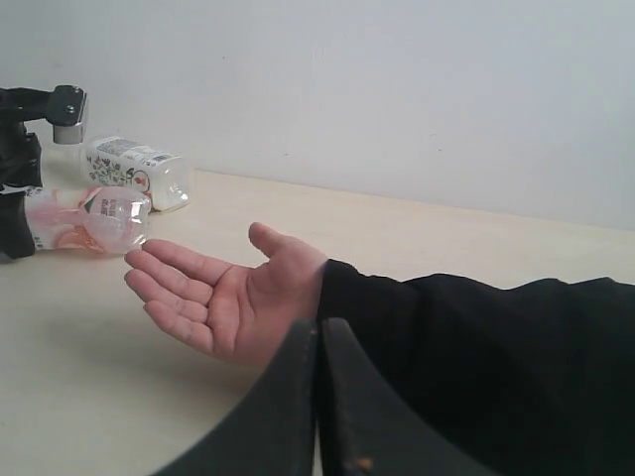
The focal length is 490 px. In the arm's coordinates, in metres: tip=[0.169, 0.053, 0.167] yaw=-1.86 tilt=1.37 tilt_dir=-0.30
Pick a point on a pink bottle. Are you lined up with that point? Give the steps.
Pink bottle: pixel (90, 219)
Where the gripper would land if lowered vertically: below the picture
Gap right in the picture ≈ -0.193 m
Gap up in the picture ≈ 0.298 m
Picture right, in the arm's axes = (cos(yaw), sin(yaw)) = (cos(-1.86), sin(-1.86)) = (-0.285, -0.958)
Picture up, in the arm's axes = (-sin(yaw), cos(yaw)) = (0.958, -0.285)
Move = gap right × picture right + gap up × picture up = -0.193 × (-0.285, -0.958) + 0.298 × (0.958, -0.285) = (0.340, 0.100) m
New position = tip + move = (0.169, 0.053) + (0.340, 0.100) = (0.509, 0.153) m
Length of the move = √(0.340² + 0.100²) = 0.354 m
Lined up (within 0.02 m)? 0.354 ≥ 0.02, so no
